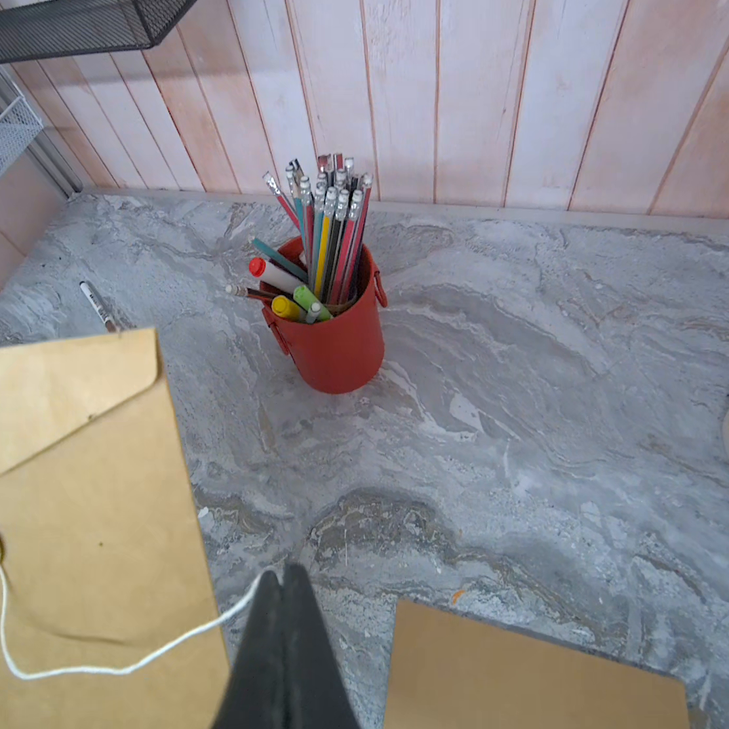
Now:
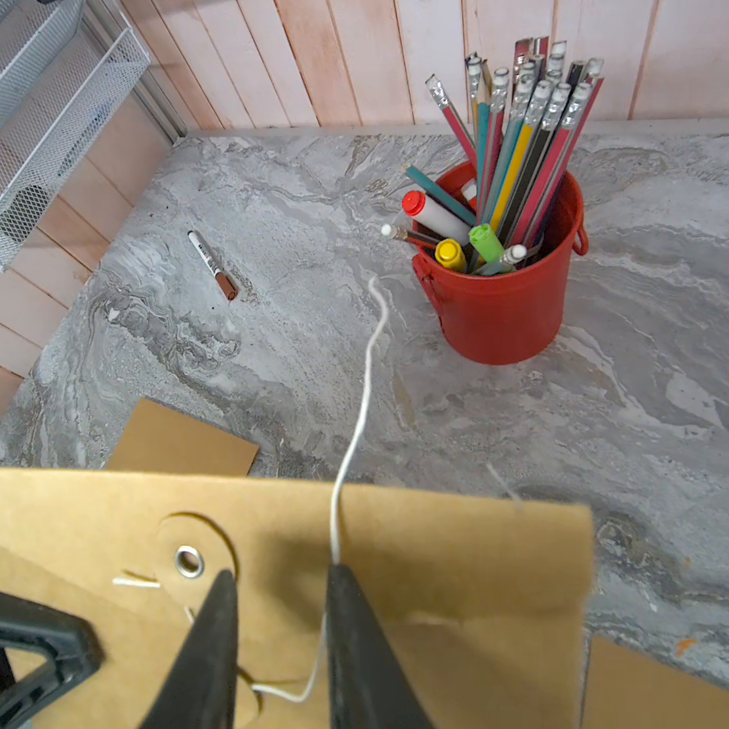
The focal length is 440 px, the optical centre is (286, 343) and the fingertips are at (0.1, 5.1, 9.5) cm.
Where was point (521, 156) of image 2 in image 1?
[326, 237]
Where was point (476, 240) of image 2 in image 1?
[298, 297]
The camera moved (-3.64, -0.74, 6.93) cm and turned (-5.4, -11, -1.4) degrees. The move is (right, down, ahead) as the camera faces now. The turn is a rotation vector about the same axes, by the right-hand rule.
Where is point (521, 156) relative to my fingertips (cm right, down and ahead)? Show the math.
In image 1: (326, 237)
Lens distortion: small
Without the rotation = (326, 237) rotated by (5.4, 11, 1.4) degrees = (420, 189)
Parallax in x = 420 − 521 = -101 px
Pixels from centre = 420 − 286 = 134 px
Depth = (focal length × move right − pixels from centre × move ahead) ÷ parallax = (440 × (-3.64) − 134 × 6.93) ÷ (-101) = (-1601.6 − 928.62) ÷ (-101) = -2530.22 ÷ (-101) = 25.1 cm
Right of the camera ≈ 13.5 cm
Down from the camera ≈ -9.9 cm
From the fingertips = (right, down, depth) − fingertips = (13.5, -9.9, 25.1) − (0.1, 5.1, 9.5) = (13.4, -15.0, 15.6) cm
Between the fingers? no
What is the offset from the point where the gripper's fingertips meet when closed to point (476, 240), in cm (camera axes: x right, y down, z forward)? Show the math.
In image 1: (298, 297)
Lens distortion: small
Without the rotation = (298, 297) rotated by (5.4, 11, 1.4) degrees = (387, 254)
Parallax in x = 387 − 476 = -89 px
Pixels from centre = 387 − 286 = 101 px
Depth = (focal length × move right − pixels from centre × move ahead) ÷ parallax = (440 × (-3.64) − 101 × 6.93) ÷ (-89) = (-1601.6 − 699.93) ÷ (-89) = -2301.53 ÷ (-89) = 25.9 cm
Right of the camera ≈ 11.2 cm
Down from the camera ≈ -5.6 cm
From the fingertips = (right, down, depth) − fingertips = (11.2, -5.6, 25.9) − (0.1, 5.1, 9.5) = (11.1, -10.7, 16.4) cm
Between the fingers? no
